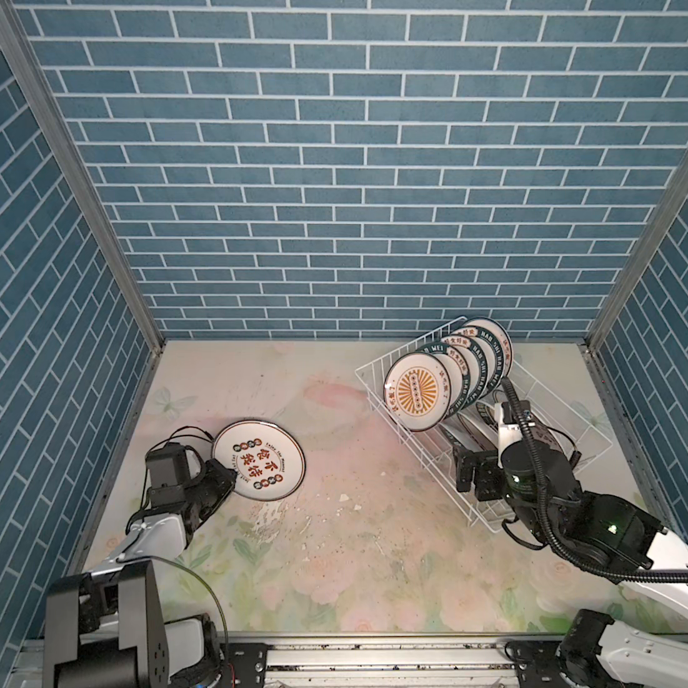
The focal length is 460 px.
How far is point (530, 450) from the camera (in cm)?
47.6
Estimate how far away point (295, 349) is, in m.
1.230
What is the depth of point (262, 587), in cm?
83.8
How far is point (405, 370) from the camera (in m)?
1.056
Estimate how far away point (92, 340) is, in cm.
98.4
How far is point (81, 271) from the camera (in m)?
0.942
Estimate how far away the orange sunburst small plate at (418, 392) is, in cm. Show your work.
Real size ≈ 17.8 cm
Edge pixels: (418, 353), (418, 432)
Size in pixels = 432 - 353 = 79 px
Depth = focal length · real size / size in pixels = 460 · 17.8 / 79 = 103.6 cm
